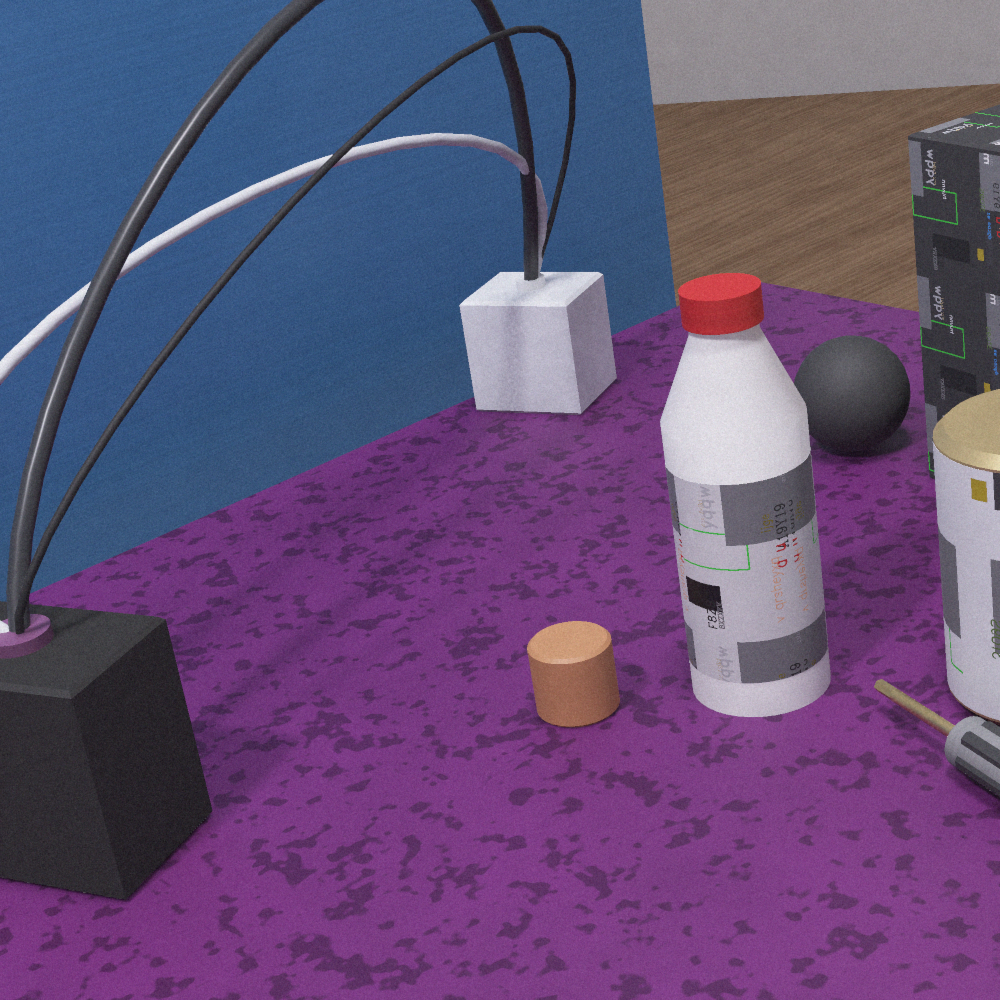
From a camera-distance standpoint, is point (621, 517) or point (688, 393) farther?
point (621, 517)

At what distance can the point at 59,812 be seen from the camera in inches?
27.23

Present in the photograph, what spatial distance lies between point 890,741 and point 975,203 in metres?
0.251

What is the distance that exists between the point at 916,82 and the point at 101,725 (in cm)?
374.8

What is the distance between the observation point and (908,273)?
3.080 m

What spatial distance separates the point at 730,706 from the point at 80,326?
11.20 inches

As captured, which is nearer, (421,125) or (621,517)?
(621,517)

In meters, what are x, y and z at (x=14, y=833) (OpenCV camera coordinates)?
(-0.176, 0.121, 0.707)

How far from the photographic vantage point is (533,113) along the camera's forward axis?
119.0cm

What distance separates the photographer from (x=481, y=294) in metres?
1.067

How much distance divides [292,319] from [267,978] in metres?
0.533

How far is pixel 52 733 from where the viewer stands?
26.58 inches

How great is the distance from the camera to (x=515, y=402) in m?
1.073

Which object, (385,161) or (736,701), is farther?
(385,161)

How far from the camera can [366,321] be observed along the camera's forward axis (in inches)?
44.99

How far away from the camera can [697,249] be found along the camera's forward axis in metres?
3.355

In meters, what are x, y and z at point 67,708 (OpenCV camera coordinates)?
(-0.148, 0.071, 0.666)

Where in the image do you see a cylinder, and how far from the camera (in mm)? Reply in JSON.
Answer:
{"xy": [573, 674], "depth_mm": 751}
